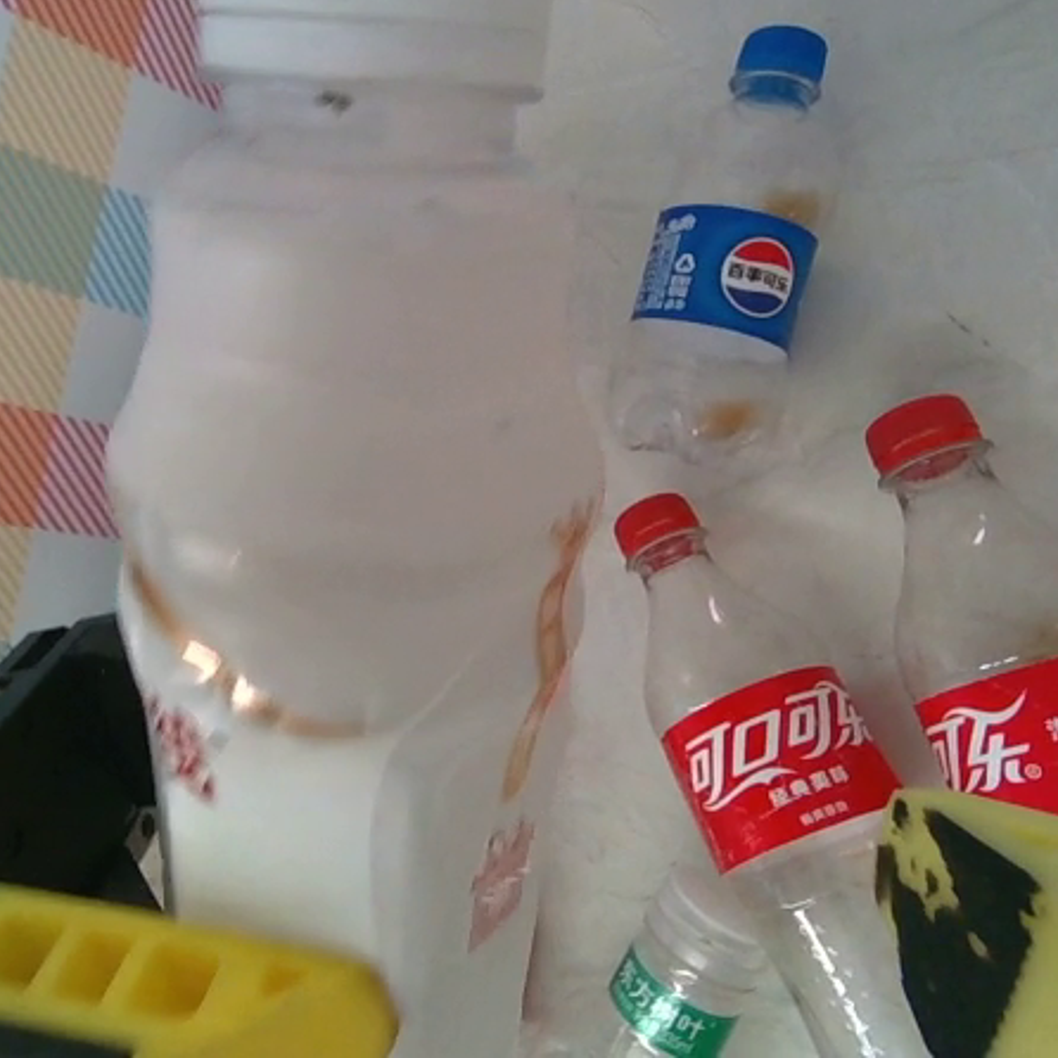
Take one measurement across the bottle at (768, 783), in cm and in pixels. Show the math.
Actual size ≈ 5.7 cm
Endpoints: (696, 820), (866, 735)
Apparent size = sqrt((866 - 696)^2 + (820 - 735)^2) = 190 px
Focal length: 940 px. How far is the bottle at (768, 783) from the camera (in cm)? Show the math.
Distance from the camera = focal length * actual size / apparent size = 940 * 5.7 / 190 = 28.2 cm
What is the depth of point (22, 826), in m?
0.176
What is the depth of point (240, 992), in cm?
12.7
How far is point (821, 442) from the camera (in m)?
0.340
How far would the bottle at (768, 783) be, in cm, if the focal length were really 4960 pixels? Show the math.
Distance from the camera = focal length * actual size / apparent size = 4960 * 5.7 / 190 = 148.8 cm
